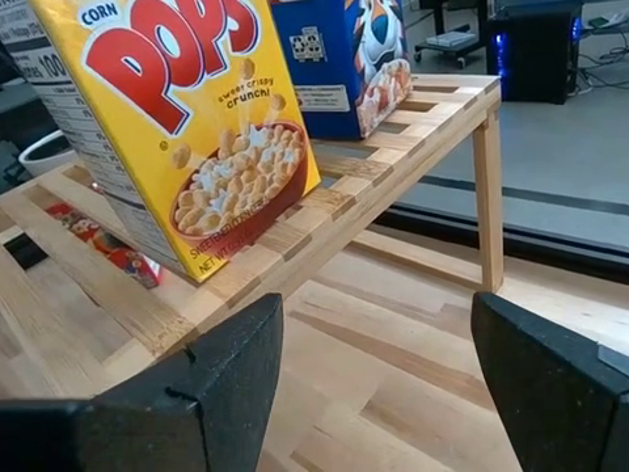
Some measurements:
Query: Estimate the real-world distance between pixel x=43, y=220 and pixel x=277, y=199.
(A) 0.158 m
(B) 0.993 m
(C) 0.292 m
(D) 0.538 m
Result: (A) 0.158 m
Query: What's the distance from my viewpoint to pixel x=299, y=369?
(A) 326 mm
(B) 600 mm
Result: (A) 326 mm
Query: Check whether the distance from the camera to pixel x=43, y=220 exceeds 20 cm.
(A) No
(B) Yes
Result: (B) Yes
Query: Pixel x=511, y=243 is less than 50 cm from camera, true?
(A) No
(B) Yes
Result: (B) Yes
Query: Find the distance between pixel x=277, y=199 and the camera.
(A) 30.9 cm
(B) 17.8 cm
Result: (B) 17.8 cm
